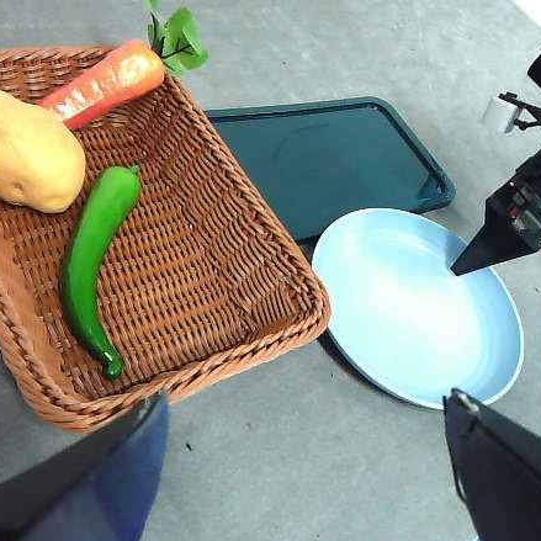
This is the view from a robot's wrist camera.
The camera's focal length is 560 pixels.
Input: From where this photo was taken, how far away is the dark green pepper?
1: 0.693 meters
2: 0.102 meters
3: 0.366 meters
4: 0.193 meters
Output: 3
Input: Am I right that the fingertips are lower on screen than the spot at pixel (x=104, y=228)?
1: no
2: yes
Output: 2
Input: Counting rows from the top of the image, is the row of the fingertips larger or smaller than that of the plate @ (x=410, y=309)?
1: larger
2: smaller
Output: 1
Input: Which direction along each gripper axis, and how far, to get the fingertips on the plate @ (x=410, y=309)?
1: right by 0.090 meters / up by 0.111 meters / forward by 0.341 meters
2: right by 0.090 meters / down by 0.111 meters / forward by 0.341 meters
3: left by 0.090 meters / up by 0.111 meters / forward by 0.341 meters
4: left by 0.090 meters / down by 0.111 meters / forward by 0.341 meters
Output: 2
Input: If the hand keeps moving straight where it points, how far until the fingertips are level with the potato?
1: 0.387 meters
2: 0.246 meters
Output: 2
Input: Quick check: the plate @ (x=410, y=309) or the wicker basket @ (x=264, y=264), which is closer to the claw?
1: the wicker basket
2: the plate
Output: 1
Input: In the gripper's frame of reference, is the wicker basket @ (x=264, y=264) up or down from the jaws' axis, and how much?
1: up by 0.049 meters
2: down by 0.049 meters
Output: 2
